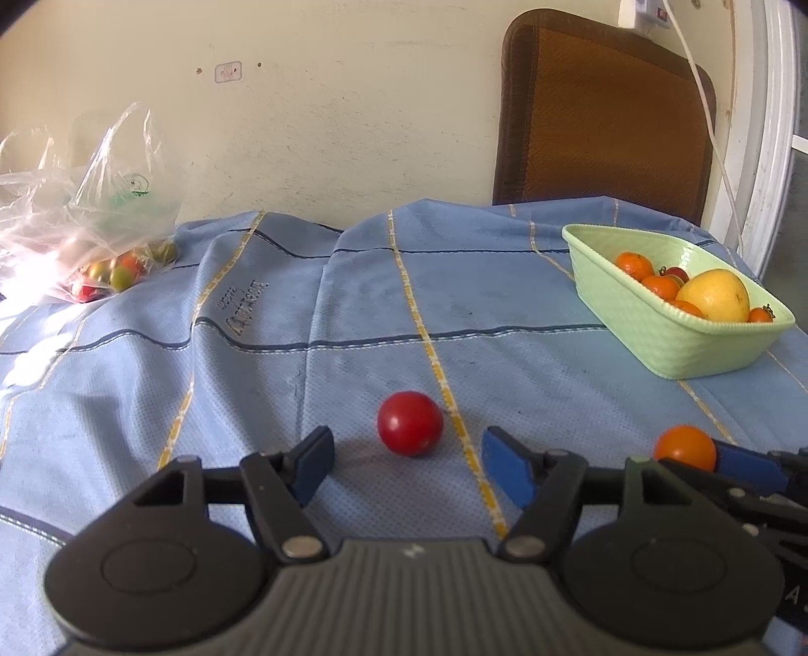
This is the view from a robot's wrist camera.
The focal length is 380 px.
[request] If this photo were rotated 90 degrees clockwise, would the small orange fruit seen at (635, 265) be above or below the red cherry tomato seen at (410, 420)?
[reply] below
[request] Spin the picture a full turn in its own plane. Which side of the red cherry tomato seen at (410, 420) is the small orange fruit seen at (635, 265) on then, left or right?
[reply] right
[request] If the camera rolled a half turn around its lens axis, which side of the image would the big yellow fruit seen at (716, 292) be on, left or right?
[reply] left
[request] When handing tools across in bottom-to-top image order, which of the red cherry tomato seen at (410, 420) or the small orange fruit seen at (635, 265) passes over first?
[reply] the red cherry tomato
